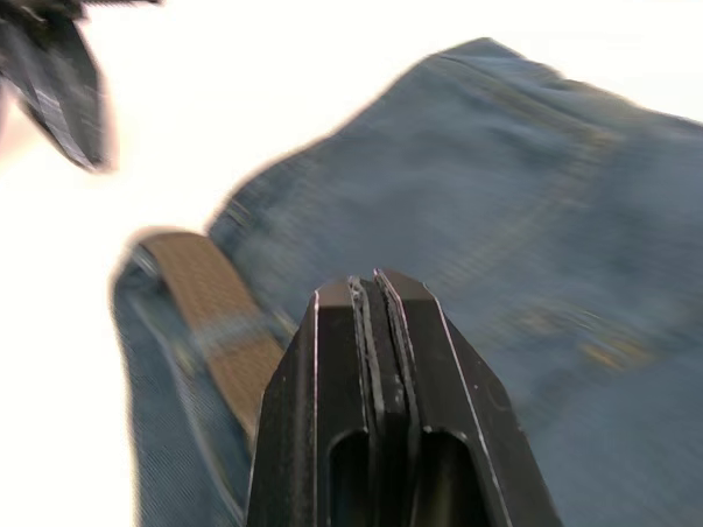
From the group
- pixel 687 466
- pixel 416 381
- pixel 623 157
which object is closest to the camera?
pixel 416 381

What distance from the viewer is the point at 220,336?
0.648 ft

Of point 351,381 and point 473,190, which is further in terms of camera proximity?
point 473,190

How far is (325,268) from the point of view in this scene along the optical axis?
0.240 m

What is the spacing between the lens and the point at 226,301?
0.697ft

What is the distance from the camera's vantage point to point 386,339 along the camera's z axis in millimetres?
69

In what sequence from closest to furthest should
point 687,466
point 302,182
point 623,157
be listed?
point 687,466 → point 623,157 → point 302,182

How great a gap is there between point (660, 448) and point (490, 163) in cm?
16.2

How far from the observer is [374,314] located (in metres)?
0.074

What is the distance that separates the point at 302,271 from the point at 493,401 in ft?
0.598

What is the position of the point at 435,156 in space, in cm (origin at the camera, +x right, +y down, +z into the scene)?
(5.0, -6.4, 27.5)

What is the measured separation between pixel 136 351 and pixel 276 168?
5.41 inches

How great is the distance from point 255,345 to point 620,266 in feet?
0.539

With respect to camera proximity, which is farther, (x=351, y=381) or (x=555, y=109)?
(x=555, y=109)

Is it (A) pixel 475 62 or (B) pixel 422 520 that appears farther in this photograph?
(A) pixel 475 62

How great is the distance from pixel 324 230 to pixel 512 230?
10.0 cm

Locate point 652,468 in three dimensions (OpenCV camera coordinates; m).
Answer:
(0.107, 0.073, 0.163)

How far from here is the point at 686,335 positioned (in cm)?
18.3

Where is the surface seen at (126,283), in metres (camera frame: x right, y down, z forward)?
(-0.122, 0.011, 0.245)

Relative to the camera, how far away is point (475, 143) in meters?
0.275

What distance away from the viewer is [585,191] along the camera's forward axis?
23.4 cm

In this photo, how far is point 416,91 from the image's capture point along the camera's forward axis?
0.310m

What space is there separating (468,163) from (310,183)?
0.094 m
